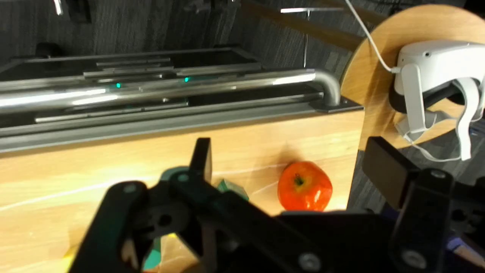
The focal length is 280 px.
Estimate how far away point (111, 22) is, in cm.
103.1
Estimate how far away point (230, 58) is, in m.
0.85
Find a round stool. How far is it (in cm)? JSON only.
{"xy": [379, 76], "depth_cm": 51.9}
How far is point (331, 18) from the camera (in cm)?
121.0
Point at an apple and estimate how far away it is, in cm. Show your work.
Location: (304, 186)
Edge pixels: (277, 185), (332, 186)
Size in pixels = √((332 - 277)² + (186 - 185)²) = 55 px
True size ≈ 7.5 cm
Distance from the camera = focal length × true size / size in pixels = 280 × 7.5 / 55 = 38.2 cm
